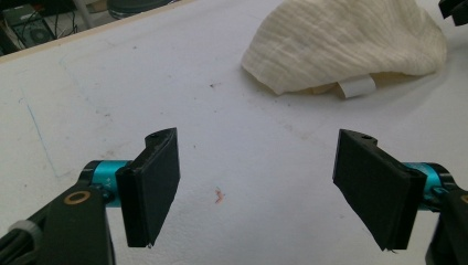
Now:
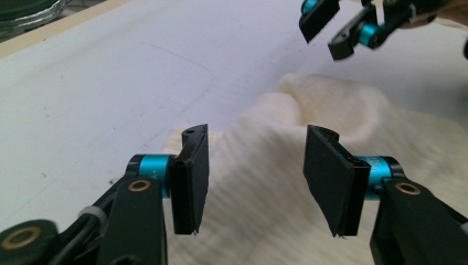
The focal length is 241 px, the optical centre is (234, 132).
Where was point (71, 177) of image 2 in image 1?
[185, 80]
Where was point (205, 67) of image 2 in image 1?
hidden
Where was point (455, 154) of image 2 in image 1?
out of view
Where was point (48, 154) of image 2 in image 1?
[172, 67]
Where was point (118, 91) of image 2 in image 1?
[221, 39]
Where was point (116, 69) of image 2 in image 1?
[221, 27]
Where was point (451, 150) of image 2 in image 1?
out of view
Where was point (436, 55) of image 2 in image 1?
out of view
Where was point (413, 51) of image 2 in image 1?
out of view
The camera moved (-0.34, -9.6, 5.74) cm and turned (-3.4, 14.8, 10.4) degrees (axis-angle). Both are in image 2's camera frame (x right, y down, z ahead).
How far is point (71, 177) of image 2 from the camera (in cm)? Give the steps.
In image 1: (185, 80)
Lens distortion: small
Without the rotation = (185, 80) rotated by (3.4, -14.8, -10.4) degrees = (103, 76)
Shift in y = 76 - 177 = -101 px
Pixels from centre = 76 - 132 = -56 px
Depth = (focal length × move down - pixels from centre × move ahead) / shift = (241 × (-9.6) - (-56) × 5.74) / (-101) = (-2313.6 - (-321.44)) / (-101) = -1992.16 / (-101) = 19.7 cm
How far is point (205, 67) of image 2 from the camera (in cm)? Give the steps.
In image 1: hidden, so can't triangulate
Estimated depth ≈ 29.8 cm
